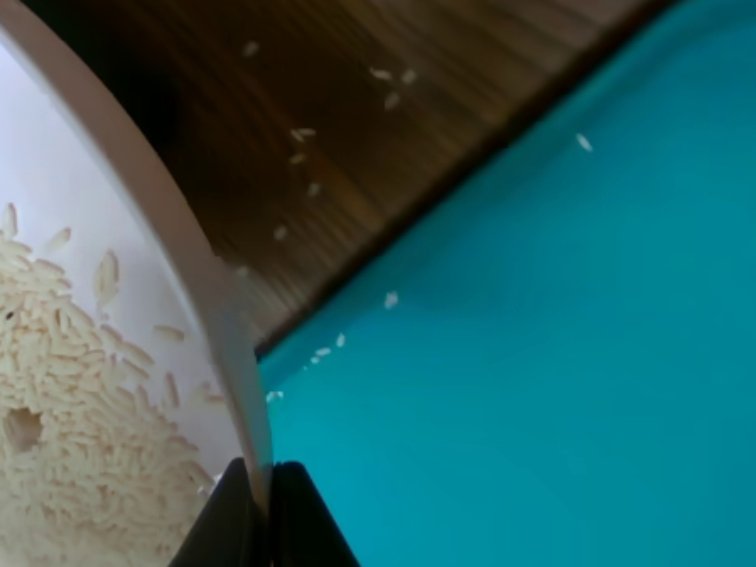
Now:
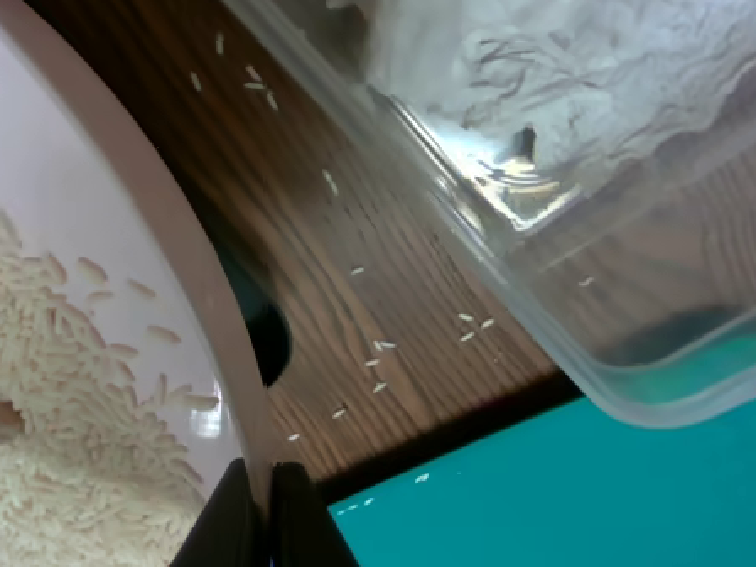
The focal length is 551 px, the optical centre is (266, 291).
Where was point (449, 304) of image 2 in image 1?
[358, 64]
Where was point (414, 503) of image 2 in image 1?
[392, 337]
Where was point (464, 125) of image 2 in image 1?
out of view
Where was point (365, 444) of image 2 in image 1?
[319, 267]
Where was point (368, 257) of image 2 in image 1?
[257, 30]
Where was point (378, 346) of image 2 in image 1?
[298, 136]
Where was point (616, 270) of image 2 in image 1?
out of view
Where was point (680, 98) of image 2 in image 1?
out of view
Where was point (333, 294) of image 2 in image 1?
[235, 85]
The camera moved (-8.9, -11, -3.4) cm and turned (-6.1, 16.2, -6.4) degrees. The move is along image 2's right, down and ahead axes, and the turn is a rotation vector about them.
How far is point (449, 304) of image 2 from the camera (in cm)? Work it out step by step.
Same point in image 1: (358, 64)
Lens distortion: small
With the camera's turn undone = (358, 64) rotated by (6.1, -16.2, 6.4) degrees = (231, -1)
Disparity in y = -1 - 304 = -305 px
Pixels from centre = -1 - 291 = -292 px
Depth = (focal length × move down - pixels from centre × move ahead) / disparity = (551 × (-11) - (-292) × (-3.4)) / (-305) = (-6061 - 992.8) / (-305) = -7053.8 / (-305) = 23.1 cm
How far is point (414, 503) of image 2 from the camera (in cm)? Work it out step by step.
Same point in image 1: (392, 337)
Lens distortion: small
With the camera's turn undone = (392, 337) rotated by (6.1, -16.2, 6.4) degrees = (232, 282)
Disparity in y = 282 - 503 = -221 px
Pixels from centre = 282 - 291 = -9 px
Depth = (focal length × move down - pixels from centre × move ahead) / disparity = (551 × (-11) - (-9) × (-3.4)) / (-221) = (-6061 - 30.6) / (-221) = -6091.6 / (-221) = 27.6 cm
